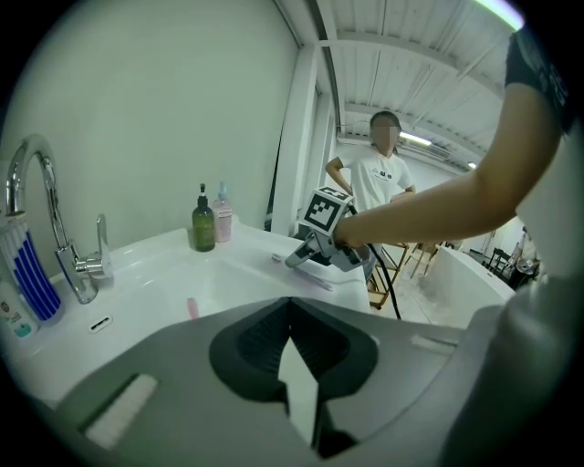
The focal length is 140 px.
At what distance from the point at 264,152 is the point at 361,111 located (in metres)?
2.71

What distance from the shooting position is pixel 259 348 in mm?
66

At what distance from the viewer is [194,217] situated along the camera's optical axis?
12.76 inches

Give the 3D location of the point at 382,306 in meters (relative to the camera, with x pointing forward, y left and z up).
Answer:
(1.220, -0.994, -0.809)

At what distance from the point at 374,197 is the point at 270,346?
93.7cm

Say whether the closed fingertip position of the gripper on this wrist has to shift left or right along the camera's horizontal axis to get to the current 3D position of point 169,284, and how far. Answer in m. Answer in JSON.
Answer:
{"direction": "left", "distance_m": 0.272}

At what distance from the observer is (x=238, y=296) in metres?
0.32

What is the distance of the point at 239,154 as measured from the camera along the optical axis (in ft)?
2.41

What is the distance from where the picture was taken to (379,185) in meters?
0.75

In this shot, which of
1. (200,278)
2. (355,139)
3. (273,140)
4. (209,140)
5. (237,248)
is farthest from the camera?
(355,139)

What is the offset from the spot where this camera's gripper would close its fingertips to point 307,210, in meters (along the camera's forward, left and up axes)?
(0.134, -0.023, 0.094)

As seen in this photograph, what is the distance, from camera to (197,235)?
0.34 m

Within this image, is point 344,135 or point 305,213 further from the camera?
point 344,135

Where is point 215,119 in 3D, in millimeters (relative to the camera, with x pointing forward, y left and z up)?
(492, 355, 538)

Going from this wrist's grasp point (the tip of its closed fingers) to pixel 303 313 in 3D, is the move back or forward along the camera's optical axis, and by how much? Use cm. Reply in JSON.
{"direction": "back", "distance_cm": 2.5}

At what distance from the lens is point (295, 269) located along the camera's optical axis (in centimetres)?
34.4

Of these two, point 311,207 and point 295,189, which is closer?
point 311,207

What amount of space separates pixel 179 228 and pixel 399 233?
0.74m

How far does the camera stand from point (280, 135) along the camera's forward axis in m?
1.10

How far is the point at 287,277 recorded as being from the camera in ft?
1.04

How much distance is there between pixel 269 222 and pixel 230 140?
35.62 inches

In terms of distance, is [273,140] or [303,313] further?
[273,140]

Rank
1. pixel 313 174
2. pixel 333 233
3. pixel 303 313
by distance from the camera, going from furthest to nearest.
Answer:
pixel 313 174 → pixel 333 233 → pixel 303 313

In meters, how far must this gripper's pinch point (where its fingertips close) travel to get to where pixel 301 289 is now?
0.19

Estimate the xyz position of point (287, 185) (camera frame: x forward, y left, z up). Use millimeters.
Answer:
(1256, 29, 443)

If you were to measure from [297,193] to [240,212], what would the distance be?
0.67 meters

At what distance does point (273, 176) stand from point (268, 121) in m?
0.47
